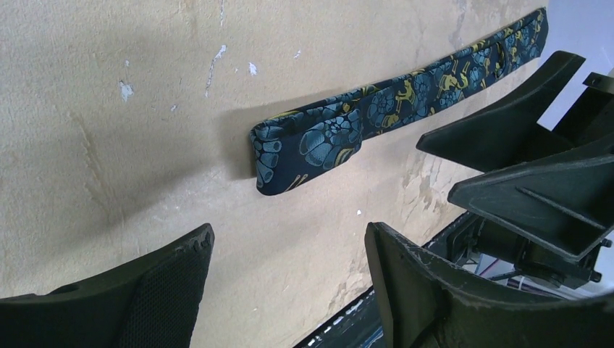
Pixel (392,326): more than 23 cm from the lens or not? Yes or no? no
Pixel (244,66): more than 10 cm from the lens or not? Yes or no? yes
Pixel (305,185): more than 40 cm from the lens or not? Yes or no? no
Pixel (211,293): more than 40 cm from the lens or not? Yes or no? no
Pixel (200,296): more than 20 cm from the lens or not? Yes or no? no
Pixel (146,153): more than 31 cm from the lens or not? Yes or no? no
